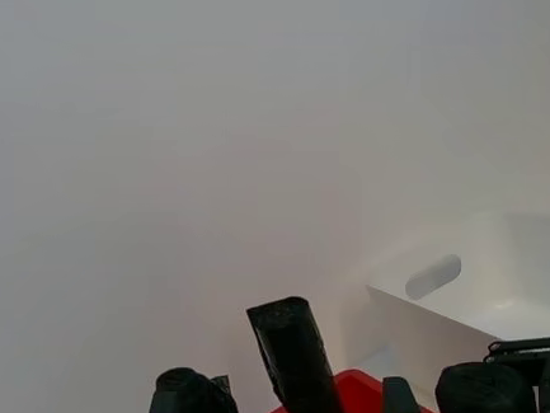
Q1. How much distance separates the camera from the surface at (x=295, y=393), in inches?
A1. 14.2 inches.

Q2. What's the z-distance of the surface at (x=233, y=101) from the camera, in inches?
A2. 18.5 inches.

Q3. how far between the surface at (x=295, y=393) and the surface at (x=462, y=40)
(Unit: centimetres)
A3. 45.8 centimetres.

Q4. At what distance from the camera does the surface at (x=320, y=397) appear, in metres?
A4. 0.367 metres.

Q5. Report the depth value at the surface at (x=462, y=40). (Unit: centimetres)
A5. 60.2 centimetres.

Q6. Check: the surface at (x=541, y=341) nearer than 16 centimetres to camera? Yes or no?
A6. No.

